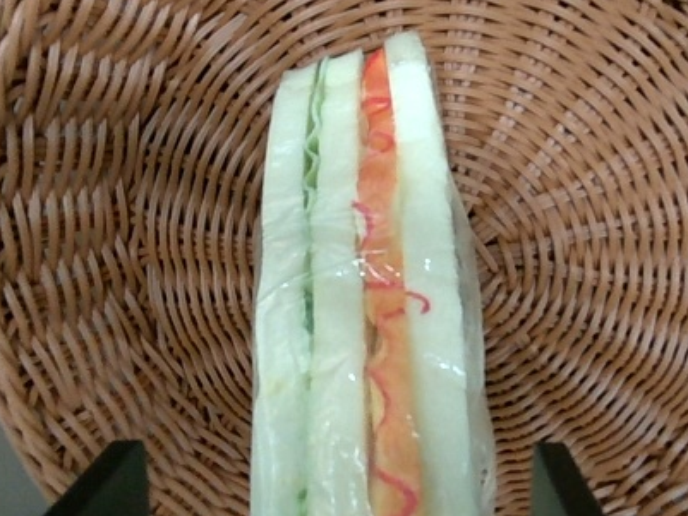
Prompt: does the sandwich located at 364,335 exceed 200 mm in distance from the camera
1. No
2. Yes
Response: 1

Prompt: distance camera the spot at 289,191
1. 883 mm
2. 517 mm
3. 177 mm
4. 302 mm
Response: 3

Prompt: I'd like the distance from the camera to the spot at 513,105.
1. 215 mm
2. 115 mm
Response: 1

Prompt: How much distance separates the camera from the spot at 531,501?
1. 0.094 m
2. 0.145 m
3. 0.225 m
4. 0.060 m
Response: 2

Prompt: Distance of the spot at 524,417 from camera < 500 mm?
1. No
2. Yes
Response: 2

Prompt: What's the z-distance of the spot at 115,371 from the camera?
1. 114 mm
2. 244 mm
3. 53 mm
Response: 2

